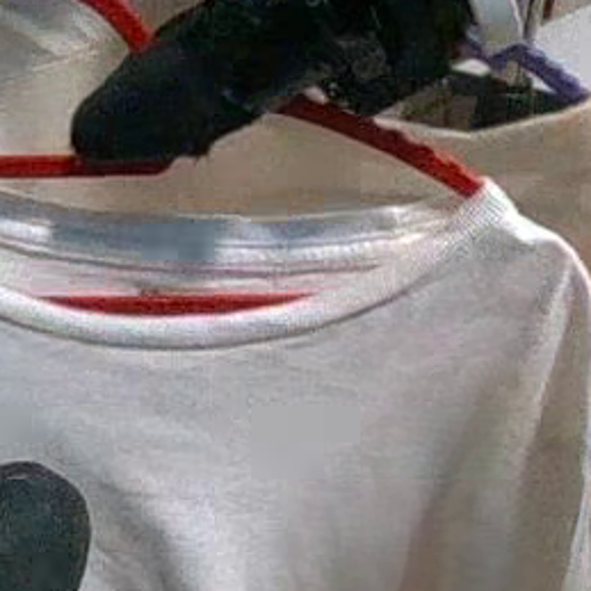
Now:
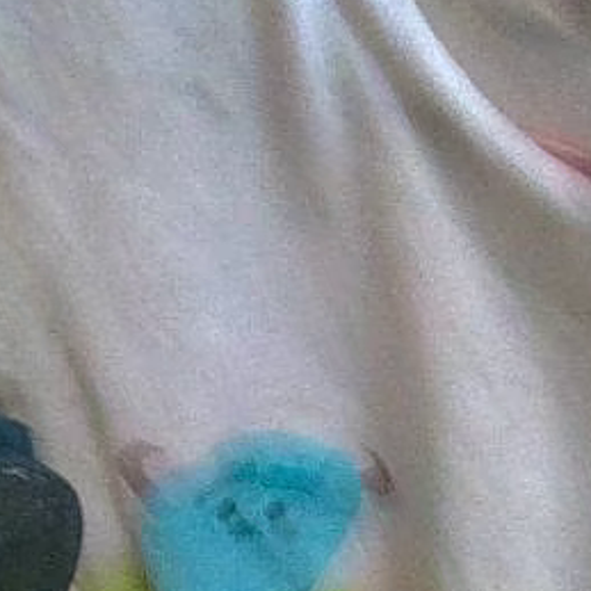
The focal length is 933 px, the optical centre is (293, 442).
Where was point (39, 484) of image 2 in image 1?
on the gripper
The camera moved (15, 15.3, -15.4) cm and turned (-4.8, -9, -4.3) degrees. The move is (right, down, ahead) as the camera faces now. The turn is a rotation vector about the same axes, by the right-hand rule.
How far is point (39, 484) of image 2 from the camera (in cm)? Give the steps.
Match in image 1: it moves with the camera, so can't triangulate
Depth by eye ≈ 9.2 cm
